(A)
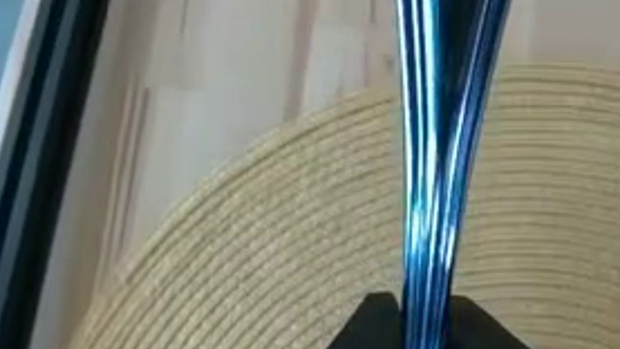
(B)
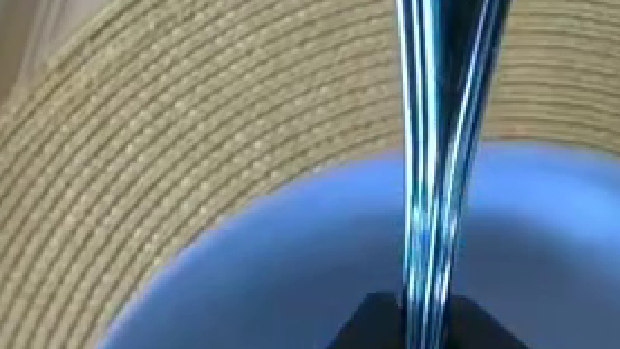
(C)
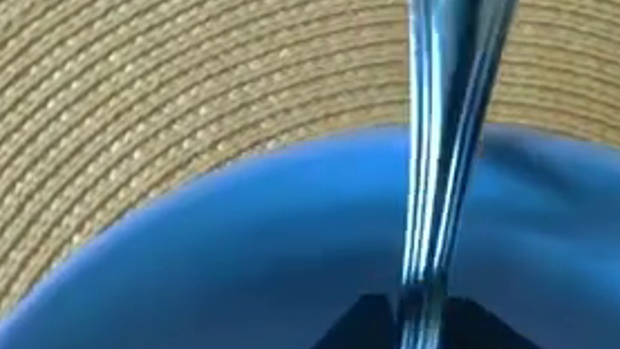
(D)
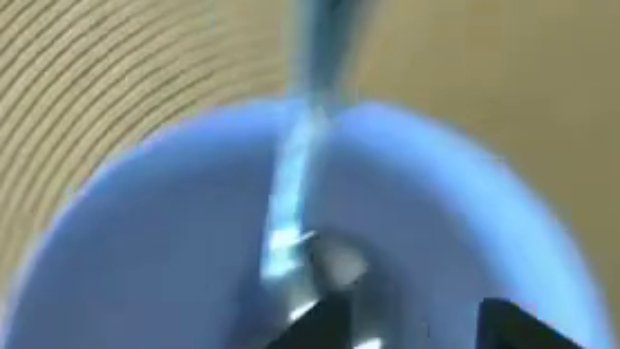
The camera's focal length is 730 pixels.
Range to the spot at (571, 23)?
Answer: The photo places the spot at (571, 23) at a depth of 9.7 in.
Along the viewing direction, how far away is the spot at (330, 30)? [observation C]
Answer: Relative to the camera, the spot at (330, 30) sits at a depth of 7.2 in.
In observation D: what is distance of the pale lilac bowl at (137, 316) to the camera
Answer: The scene depth at the pale lilac bowl at (137, 316) is 7.9 in.
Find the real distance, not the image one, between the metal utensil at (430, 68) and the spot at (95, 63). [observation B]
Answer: The actual distance between the metal utensil at (430, 68) and the spot at (95, 63) is close to 6.5 in.
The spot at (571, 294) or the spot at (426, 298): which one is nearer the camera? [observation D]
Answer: Checking the spot at (571, 294) against the spot at (426, 298), the one with less depth is the spot at (571, 294).
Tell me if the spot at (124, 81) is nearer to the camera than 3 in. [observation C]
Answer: nope
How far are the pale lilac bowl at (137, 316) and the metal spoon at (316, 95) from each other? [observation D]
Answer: The straight-line distance between the pale lilac bowl at (137, 316) and the metal spoon at (316, 95) is 3.1 in.
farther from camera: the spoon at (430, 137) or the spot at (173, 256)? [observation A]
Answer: Between the spoon at (430, 137) and the spot at (173, 256), the object deeper in the scene is the spot at (173, 256).
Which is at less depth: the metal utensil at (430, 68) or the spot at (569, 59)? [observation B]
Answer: Of the metal utensil at (430, 68) and the spot at (569, 59), the one in front from the camera's view is the metal utensil at (430, 68).
